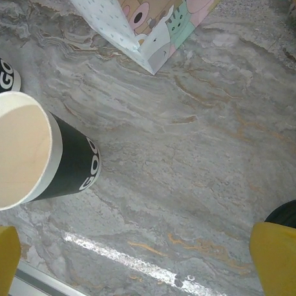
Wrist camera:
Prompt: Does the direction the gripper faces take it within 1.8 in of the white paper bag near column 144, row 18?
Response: No

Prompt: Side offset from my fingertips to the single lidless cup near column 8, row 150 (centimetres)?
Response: That's 10.7 cm to the left.

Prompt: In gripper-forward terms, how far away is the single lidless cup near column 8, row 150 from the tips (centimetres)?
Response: 12.4 cm.

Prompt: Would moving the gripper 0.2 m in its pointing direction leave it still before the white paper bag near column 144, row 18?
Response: No

